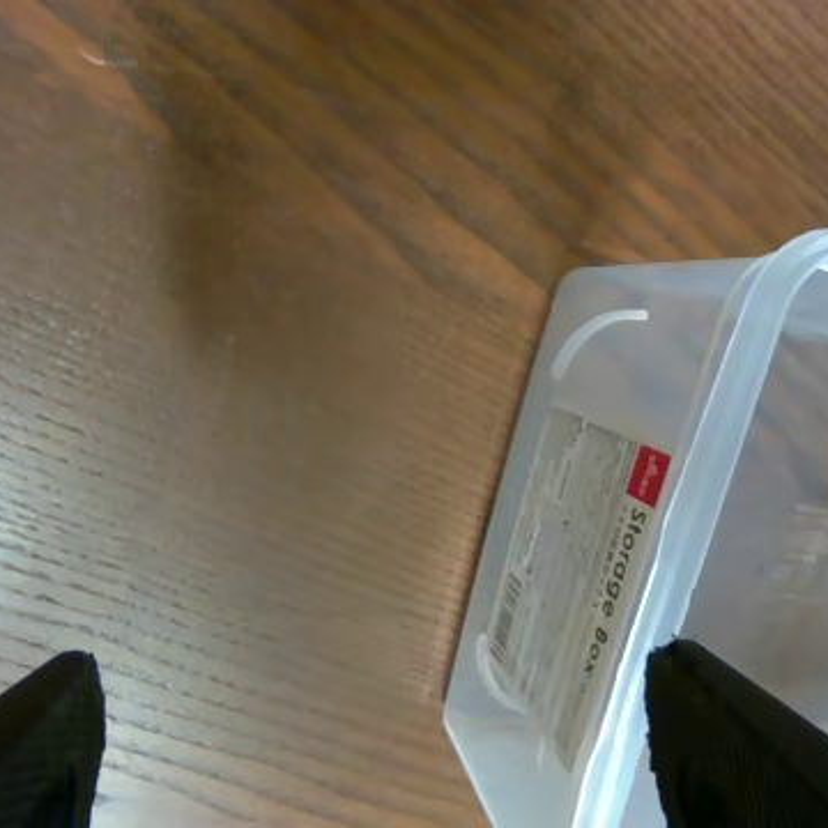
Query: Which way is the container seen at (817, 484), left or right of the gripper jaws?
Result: right
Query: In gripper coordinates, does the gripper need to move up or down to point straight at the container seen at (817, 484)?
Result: down
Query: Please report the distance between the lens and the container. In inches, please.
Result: roughly 11.6 inches
